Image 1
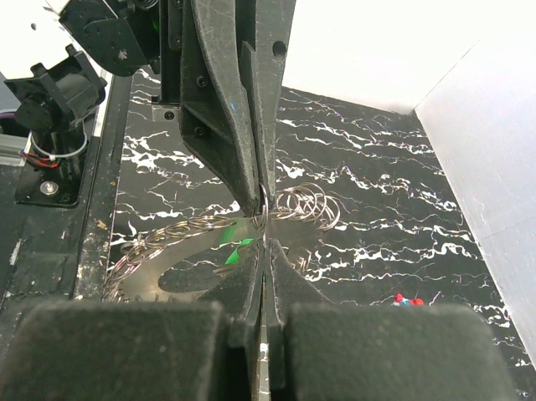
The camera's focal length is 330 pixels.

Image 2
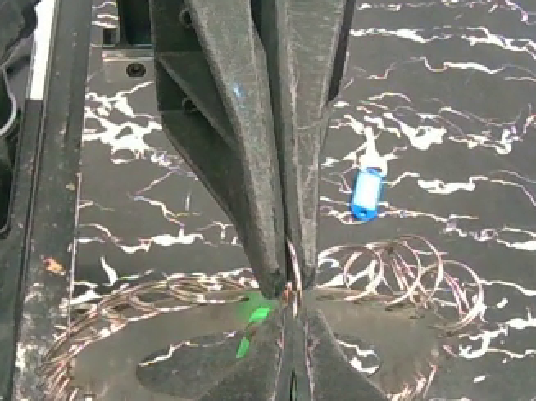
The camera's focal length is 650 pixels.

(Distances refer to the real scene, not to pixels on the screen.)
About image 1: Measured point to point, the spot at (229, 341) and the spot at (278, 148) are 23 inches apart.
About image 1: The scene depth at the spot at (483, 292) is 25 inches.
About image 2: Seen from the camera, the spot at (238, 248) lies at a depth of 19 inches.
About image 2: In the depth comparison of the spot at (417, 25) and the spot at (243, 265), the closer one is the spot at (243, 265).
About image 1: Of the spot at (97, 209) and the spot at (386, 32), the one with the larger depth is the spot at (386, 32).
